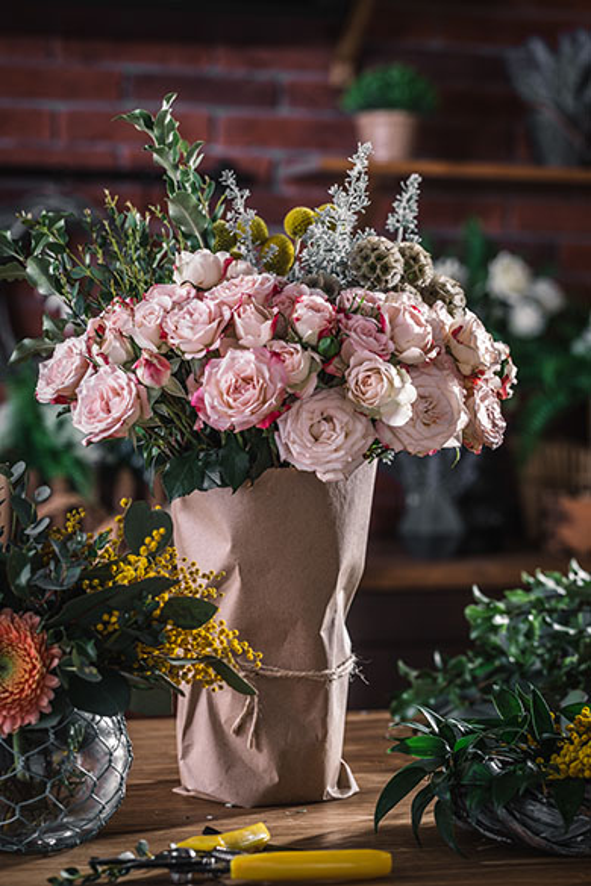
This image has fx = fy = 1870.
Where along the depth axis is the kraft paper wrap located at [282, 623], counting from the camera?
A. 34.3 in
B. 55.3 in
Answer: B
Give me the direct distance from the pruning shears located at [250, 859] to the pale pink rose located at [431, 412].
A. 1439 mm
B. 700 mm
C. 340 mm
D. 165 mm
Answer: C
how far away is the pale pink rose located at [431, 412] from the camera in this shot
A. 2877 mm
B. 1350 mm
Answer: B
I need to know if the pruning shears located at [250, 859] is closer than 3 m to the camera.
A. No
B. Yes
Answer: B
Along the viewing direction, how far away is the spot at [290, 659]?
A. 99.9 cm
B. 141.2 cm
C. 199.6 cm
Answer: B
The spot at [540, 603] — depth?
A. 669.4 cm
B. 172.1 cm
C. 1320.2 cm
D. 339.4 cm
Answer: B
